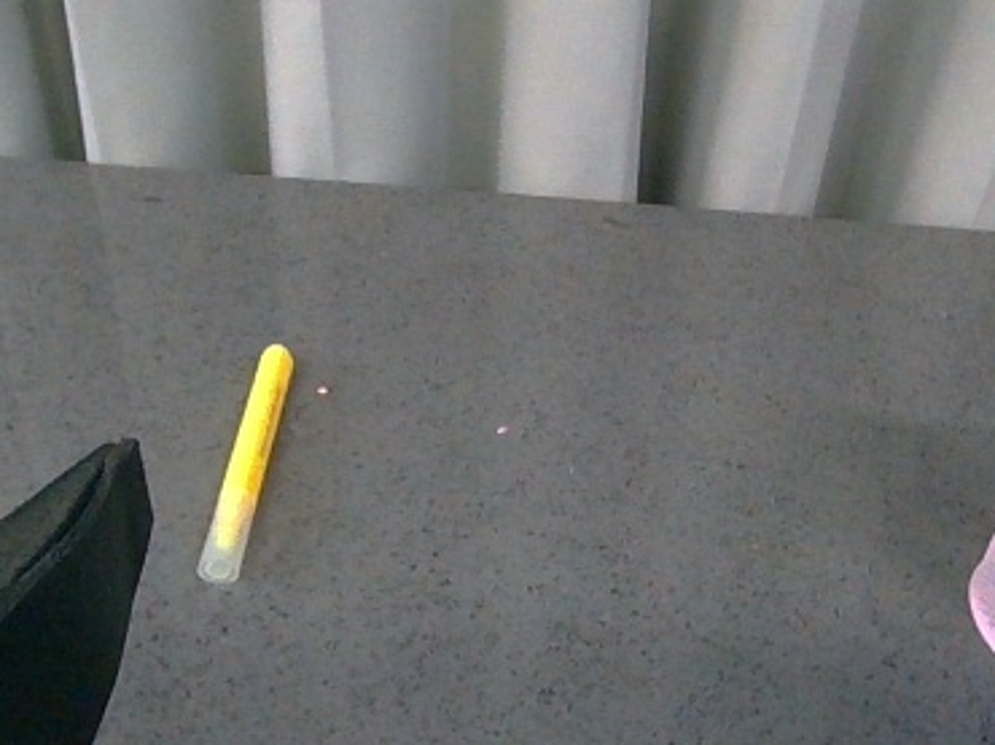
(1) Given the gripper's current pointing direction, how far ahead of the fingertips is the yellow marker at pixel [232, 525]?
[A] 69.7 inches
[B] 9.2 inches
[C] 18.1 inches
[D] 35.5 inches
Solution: B
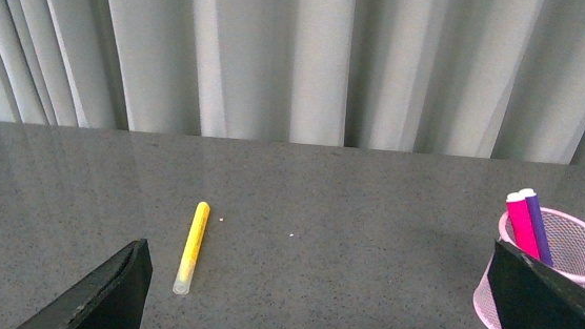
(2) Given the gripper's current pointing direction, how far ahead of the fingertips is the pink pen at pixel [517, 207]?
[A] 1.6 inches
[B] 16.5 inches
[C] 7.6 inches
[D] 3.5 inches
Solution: C
